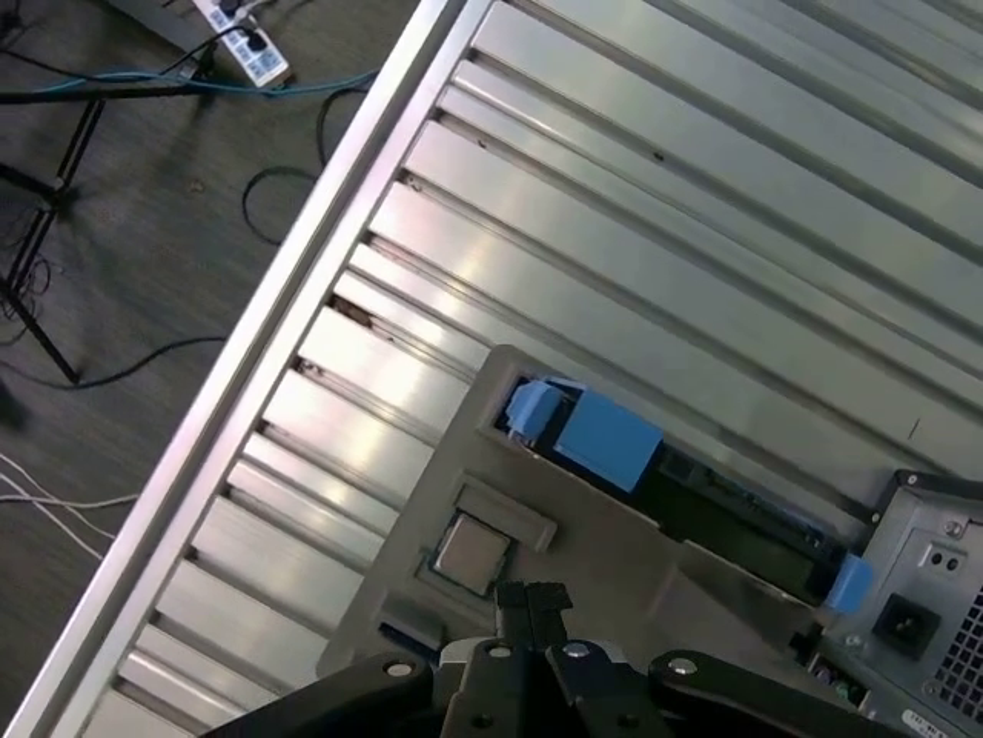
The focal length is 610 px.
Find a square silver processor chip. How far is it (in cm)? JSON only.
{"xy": [472, 549], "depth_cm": 31.8}
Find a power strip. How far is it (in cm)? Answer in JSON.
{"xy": [268, 68], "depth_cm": 117.8}
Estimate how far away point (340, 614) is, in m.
0.334
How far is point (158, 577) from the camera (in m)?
0.333
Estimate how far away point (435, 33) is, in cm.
34.2
